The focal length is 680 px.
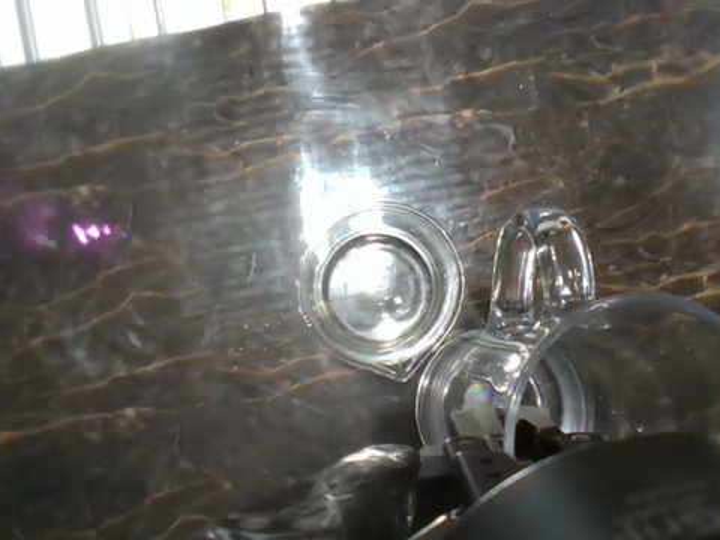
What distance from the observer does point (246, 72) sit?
45.7 centimetres

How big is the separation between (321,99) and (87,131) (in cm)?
15.5

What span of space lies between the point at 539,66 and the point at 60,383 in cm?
37.8

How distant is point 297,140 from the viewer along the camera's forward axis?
1.489ft

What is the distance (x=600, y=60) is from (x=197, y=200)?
0.937 ft

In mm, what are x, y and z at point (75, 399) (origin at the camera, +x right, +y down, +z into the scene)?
(-184, 84, 447)

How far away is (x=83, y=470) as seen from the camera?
445 mm

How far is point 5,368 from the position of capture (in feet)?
1.47

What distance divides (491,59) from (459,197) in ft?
0.31

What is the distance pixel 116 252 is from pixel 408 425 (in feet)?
0.73

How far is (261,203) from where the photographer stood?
452 millimetres

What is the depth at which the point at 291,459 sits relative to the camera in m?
0.44

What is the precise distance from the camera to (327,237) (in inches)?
17.72

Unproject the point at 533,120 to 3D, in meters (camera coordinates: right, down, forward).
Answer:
(0.116, -0.100, 0.453)

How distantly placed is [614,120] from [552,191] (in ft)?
0.21

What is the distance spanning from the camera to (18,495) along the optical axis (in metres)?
0.45

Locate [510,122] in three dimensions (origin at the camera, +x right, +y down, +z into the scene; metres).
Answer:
(0.101, -0.099, 0.453)

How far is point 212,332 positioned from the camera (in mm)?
448
